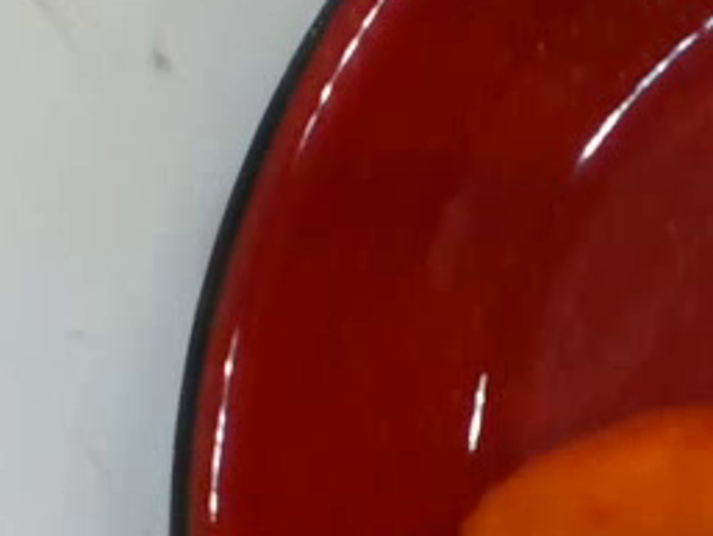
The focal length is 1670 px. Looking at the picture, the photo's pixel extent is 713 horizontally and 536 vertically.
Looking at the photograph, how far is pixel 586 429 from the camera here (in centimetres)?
23.8

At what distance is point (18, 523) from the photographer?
262 mm

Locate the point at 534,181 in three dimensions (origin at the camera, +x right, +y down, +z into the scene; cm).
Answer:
(2.5, -1.2, 23.8)

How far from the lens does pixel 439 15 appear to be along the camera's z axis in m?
0.224

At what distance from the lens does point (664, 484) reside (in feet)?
0.681

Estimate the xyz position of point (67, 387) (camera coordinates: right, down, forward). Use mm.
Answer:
(-45, 19, 262)

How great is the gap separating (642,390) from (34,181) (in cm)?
10.1

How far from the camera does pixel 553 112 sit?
23.7 centimetres

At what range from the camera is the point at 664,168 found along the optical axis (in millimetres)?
237

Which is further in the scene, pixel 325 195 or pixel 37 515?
pixel 37 515

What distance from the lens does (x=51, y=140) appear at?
0.267m

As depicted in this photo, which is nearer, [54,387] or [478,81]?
[478,81]

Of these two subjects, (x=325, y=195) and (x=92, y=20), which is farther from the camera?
(x=92, y=20)

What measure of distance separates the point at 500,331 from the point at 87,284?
0.220 ft

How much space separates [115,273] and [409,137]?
2.28 inches

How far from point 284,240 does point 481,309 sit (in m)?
0.033

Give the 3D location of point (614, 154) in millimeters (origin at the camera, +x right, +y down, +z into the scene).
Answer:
(37, -16, 238)

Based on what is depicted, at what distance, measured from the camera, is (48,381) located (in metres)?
0.263

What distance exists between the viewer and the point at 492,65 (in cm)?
23.2

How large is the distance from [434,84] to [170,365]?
6.3cm

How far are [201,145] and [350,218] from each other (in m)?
0.040
